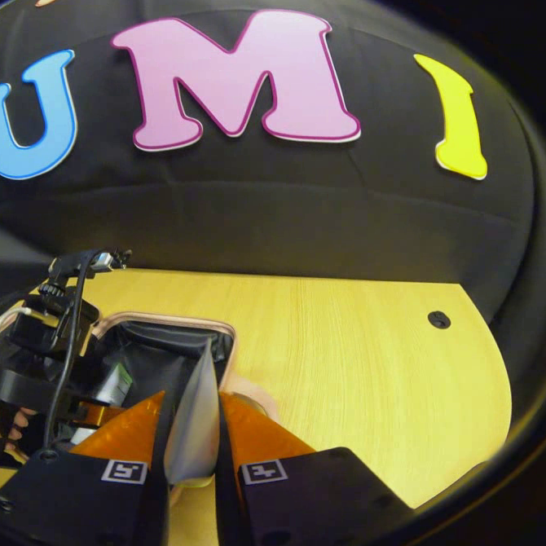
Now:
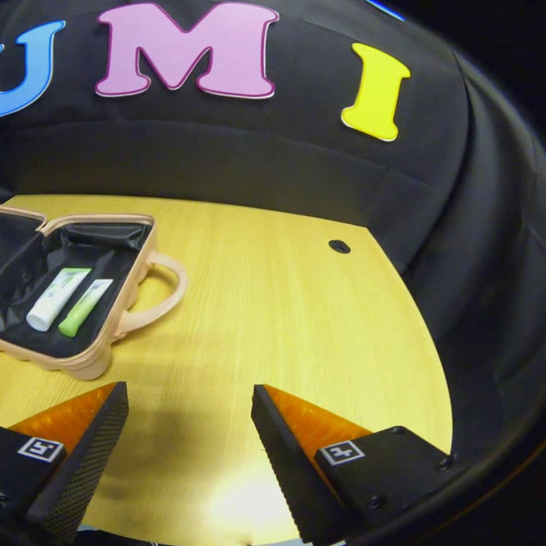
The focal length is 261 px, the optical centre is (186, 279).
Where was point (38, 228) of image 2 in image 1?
[90, 329]
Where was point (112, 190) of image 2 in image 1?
[174, 265]
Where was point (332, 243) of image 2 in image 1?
[431, 316]
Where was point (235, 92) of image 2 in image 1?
[315, 135]
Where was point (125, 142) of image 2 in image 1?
[183, 209]
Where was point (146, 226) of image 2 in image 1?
[223, 335]
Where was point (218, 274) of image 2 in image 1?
[312, 385]
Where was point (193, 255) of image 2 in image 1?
[279, 351]
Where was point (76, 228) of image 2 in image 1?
[135, 329]
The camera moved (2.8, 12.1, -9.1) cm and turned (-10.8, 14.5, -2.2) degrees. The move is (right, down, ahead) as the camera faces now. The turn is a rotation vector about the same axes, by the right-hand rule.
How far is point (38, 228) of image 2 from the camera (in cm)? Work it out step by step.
Match in image 1: (90, 329)
Lens distortion: too large to triangulate
Depth ≈ 44.3 cm
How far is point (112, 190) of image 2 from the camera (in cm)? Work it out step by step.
Match in image 1: (174, 265)
Lens distortion: too large to triangulate
Depth ≈ 64.9 cm
